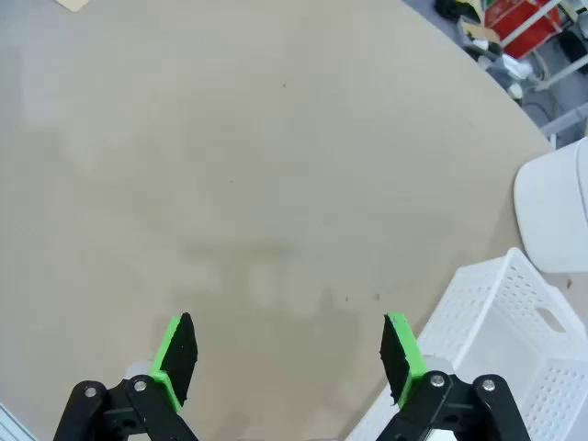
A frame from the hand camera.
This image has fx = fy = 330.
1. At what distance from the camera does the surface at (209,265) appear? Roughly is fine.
24 cm
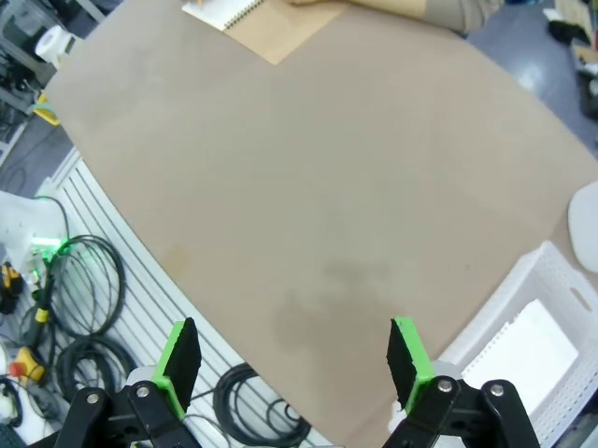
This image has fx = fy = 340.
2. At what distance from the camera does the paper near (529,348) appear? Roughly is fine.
37 cm
